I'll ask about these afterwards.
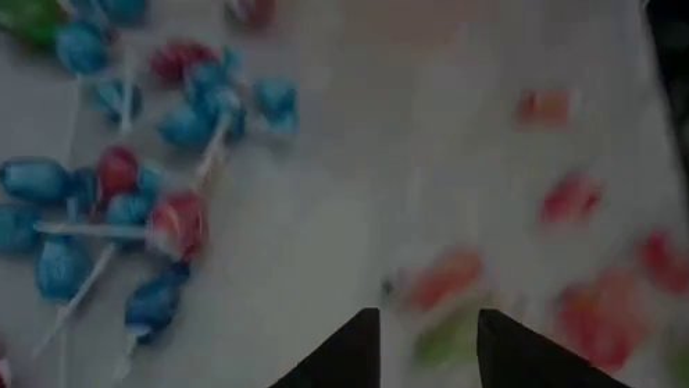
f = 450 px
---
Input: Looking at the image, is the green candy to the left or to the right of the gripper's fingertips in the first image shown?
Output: Left
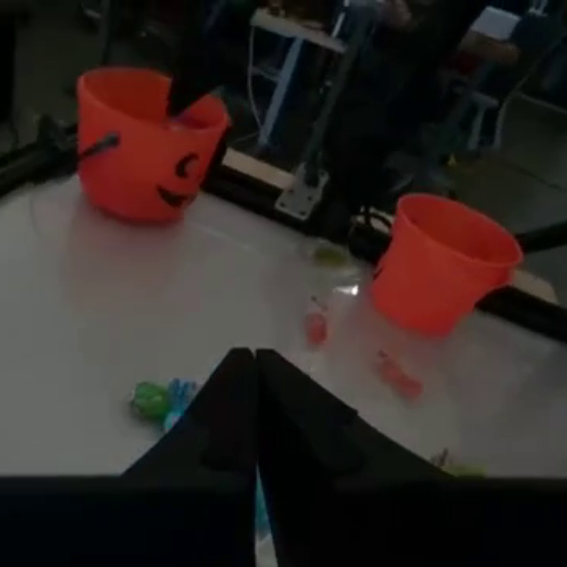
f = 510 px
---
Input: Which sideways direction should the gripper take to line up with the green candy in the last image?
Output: Left
